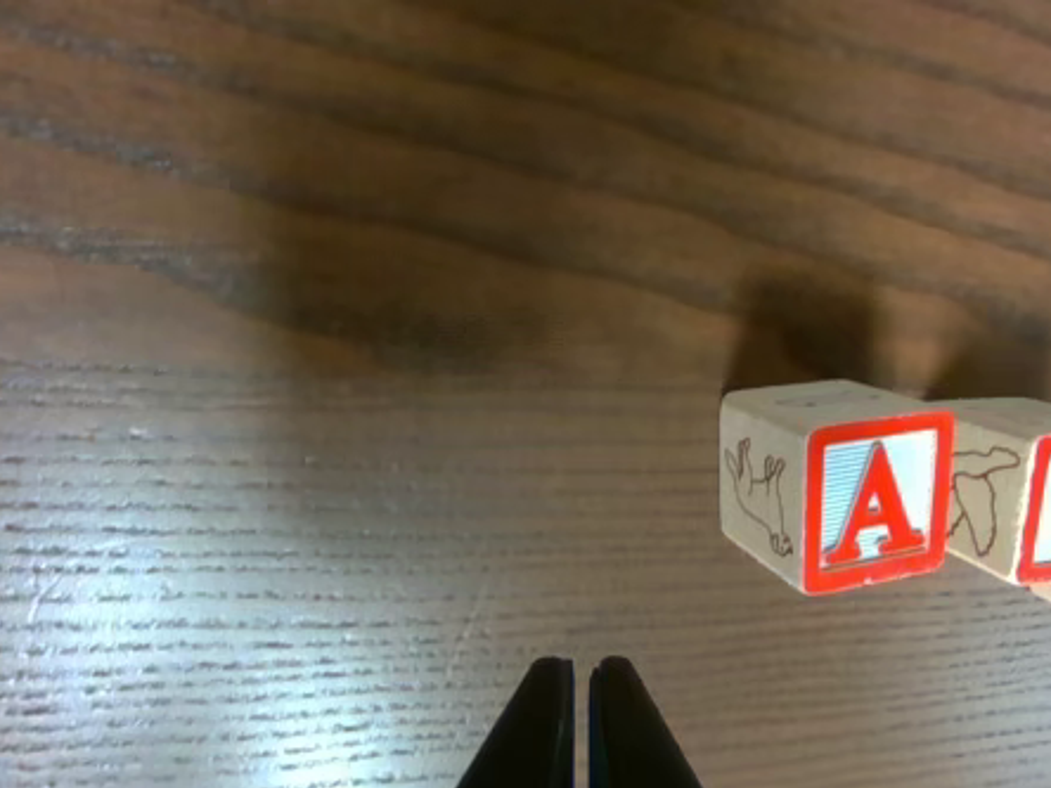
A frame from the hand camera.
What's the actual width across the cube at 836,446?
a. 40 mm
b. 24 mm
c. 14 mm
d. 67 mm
a
